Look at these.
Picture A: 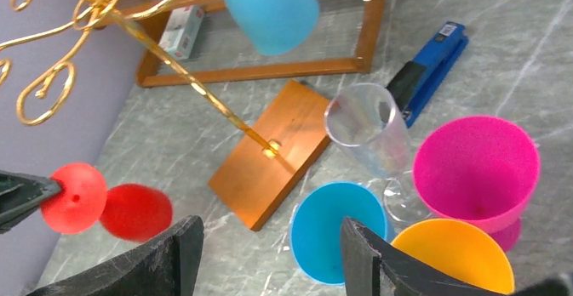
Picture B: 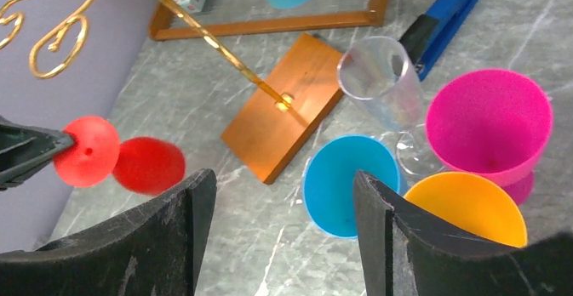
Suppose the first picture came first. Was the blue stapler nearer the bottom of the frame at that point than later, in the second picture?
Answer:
yes
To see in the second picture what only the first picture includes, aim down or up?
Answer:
up
